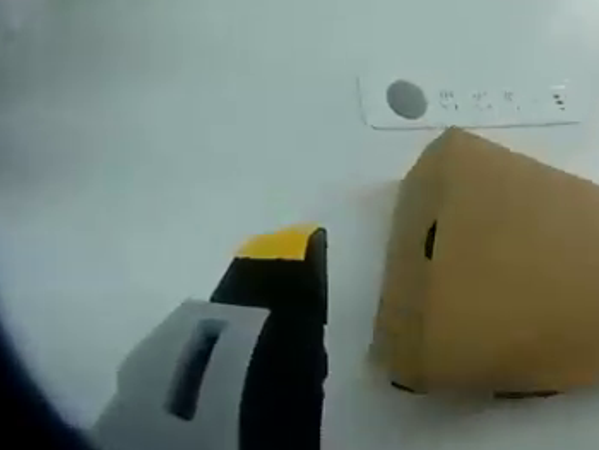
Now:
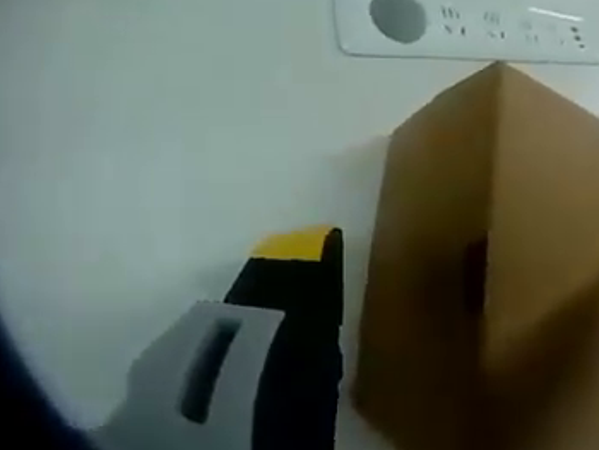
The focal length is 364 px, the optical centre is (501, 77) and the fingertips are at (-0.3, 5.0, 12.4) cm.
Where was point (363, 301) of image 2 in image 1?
[378, 301]
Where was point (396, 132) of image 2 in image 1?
[405, 178]
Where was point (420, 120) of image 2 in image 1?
[416, 167]
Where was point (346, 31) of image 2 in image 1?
[369, 112]
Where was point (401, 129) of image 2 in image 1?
[407, 176]
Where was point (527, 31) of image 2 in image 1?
[510, 103]
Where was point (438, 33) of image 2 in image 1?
[437, 110]
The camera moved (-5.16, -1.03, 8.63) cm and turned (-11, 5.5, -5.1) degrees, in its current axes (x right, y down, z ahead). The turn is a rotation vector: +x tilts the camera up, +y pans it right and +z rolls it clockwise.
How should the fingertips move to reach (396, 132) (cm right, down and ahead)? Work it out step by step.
Match in image 1: (405, 178)
Lens distortion: too large to triangulate
Depth ≈ 18.9 cm
Right of the camera ≈ -5.7 cm
Down from the camera ≈ 2.9 cm
Offset = (right, down, depth) − fingertips = (-5.7, 2.9, 18.9) − (-0.3, 5.0, 12.4) = (-5.4, -2.1, 6.5) cm
Between the fingers? no
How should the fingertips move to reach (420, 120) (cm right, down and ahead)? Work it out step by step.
Match in image 1: (416, 167)
Lens distortion: too large to triangulate
Depth ≈ 16.8 cm
Right of the camera ≈ -3.9 cm
Down from the camera ≈ 2.0 cm
Offset = (right, down, depth) − fingertips = (-3.9, 2.0, 16.8) − (-0.3, 5.0, 12.4) = (-3.6, -3.0, 4.4) cm
Between the fingers? no
